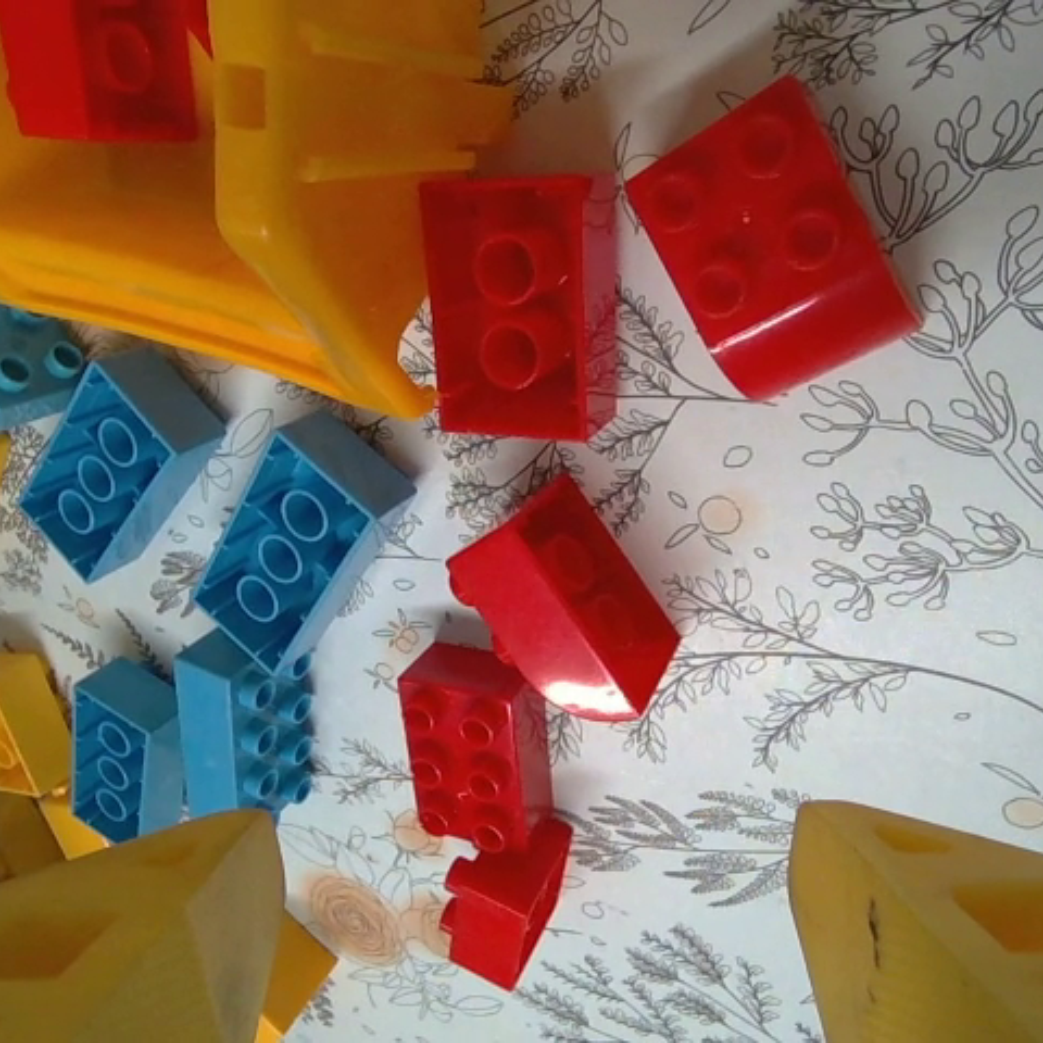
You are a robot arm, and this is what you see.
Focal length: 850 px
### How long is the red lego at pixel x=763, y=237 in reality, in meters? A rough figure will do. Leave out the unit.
0.05

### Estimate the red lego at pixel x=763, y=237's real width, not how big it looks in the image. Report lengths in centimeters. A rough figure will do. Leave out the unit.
3

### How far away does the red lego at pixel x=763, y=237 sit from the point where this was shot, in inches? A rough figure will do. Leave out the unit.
5

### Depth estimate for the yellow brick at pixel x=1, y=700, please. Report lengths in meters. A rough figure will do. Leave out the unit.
0.29

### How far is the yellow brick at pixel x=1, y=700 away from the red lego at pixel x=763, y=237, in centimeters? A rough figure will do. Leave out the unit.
29

